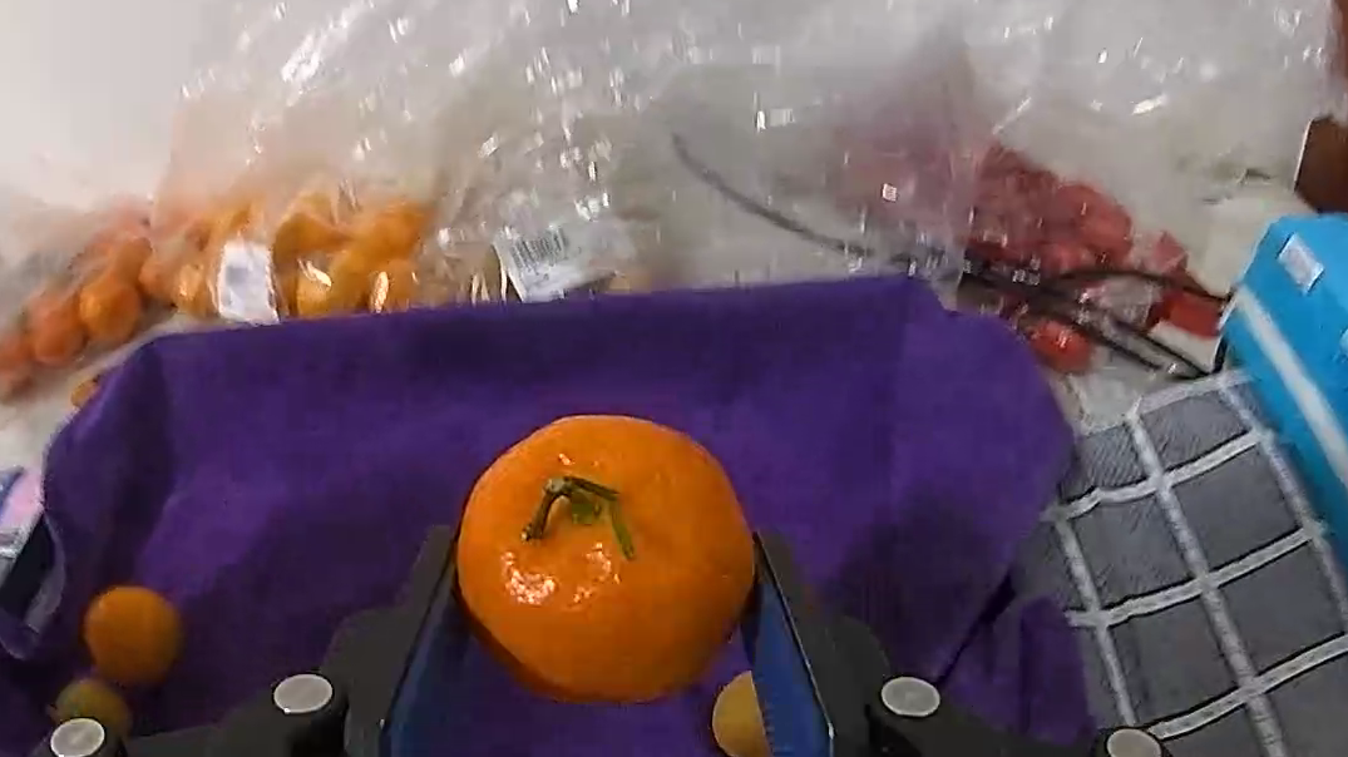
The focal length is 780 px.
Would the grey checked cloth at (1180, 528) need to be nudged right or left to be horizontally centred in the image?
left
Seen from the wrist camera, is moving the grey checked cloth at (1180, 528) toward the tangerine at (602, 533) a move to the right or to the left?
left
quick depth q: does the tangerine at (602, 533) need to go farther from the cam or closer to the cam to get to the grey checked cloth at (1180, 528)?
farther
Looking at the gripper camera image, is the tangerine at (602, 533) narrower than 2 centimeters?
no
